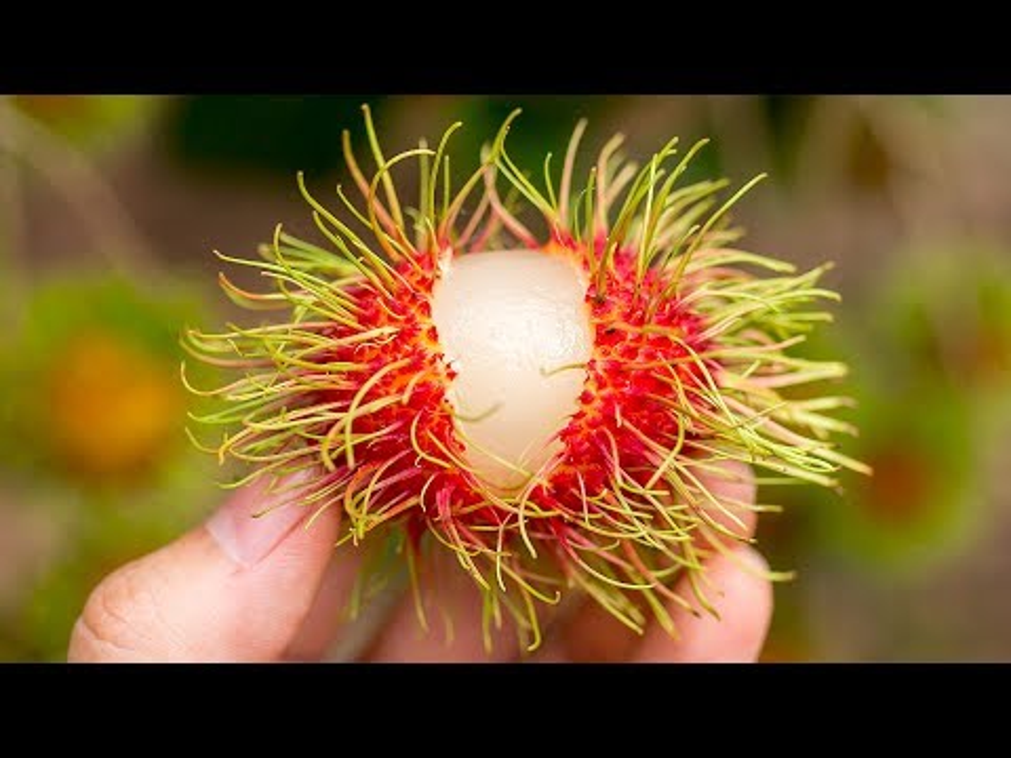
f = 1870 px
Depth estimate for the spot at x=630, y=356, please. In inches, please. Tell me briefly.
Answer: It's roughly 8.6 inches from the lens.
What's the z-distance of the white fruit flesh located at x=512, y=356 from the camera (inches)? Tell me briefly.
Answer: 8.5 inches, roughly.
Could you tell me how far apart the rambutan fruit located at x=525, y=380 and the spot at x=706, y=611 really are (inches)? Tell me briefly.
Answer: Estimated: 2.1 inches.
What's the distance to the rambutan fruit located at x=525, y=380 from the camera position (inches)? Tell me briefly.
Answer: 8.5 inches or so.
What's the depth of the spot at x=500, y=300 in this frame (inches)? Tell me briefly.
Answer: About 8.6 inches.
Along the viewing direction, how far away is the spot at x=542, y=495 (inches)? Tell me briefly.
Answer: Around 8.6 inches.
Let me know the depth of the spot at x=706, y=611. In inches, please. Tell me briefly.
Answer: Close to 9.9 inches.
